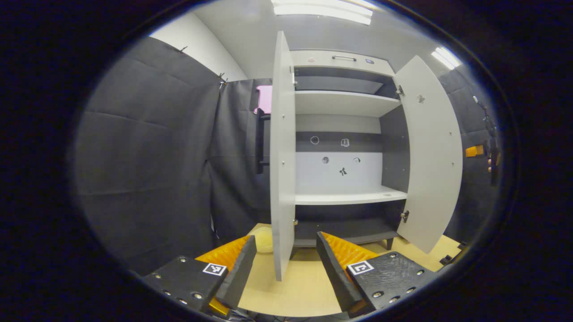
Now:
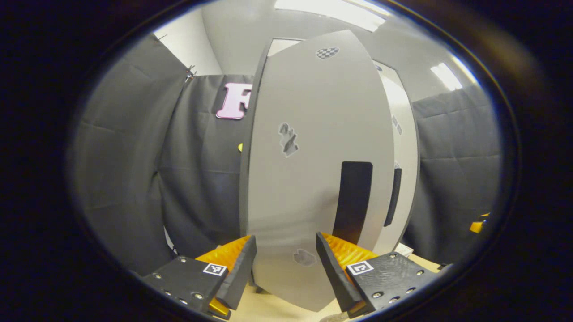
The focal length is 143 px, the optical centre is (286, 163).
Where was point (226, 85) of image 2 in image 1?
[257, 87]
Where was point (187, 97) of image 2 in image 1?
[225, 99]
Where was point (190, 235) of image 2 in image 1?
[233, 214]
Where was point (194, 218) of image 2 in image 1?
[239, 196]
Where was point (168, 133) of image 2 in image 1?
[213, 129]
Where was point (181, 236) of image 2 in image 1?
[225, 215]
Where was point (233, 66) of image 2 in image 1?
[255, 71]
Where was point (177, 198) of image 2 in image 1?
[224, 180]
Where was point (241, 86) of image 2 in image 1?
[269, 88]
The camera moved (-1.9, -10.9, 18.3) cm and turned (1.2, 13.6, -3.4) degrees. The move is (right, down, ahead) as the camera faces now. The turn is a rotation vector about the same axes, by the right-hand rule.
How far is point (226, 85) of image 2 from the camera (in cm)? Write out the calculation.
Same point in image 1: (257, 87)
Lens distortion: too large to triangulate
Depth by eye ~ 82.6 cm
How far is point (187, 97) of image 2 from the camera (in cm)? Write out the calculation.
Same point in image 1: (225, 99)
Lens distortion: too large to triangulate
Depth by eye ~ 73.1 cm
